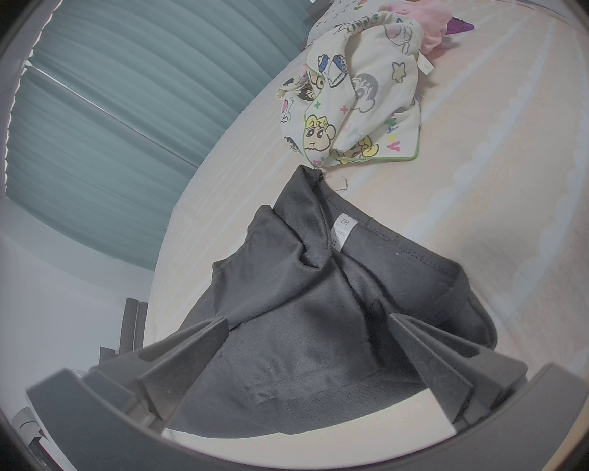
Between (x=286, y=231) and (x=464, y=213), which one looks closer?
(x=464, y=213)

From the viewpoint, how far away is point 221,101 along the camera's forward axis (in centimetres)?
110.9

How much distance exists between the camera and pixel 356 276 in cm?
12.3

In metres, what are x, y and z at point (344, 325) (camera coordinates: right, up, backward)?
(0.035, -0.064, -0.114)

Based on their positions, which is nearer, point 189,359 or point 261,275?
point 189,359

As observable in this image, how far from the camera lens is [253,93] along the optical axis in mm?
1145

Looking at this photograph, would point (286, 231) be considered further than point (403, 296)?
Yes

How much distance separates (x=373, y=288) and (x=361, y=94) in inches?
6.34

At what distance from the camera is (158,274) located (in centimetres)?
74.3

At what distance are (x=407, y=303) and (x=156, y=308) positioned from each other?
814 millimetres

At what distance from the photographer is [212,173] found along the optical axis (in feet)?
2.060

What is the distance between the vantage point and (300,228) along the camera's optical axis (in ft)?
0.589

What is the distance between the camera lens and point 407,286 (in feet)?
0.327

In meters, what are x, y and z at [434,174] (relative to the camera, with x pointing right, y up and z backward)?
(0.112, 0.049, -0.112)

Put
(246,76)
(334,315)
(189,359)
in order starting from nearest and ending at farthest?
(189,359) → (334,315) → (246,76)

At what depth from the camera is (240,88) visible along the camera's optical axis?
108.7 cm

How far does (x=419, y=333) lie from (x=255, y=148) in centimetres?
44.8

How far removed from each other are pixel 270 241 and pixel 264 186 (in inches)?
4.72

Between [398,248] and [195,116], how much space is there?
5.325 ft

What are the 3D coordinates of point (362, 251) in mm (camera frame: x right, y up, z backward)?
(53, -13, -130)

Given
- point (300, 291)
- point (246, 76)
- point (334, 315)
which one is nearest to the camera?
point (334, 315)

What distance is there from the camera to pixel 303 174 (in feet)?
0.614

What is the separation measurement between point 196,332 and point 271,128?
43.4 centimetres
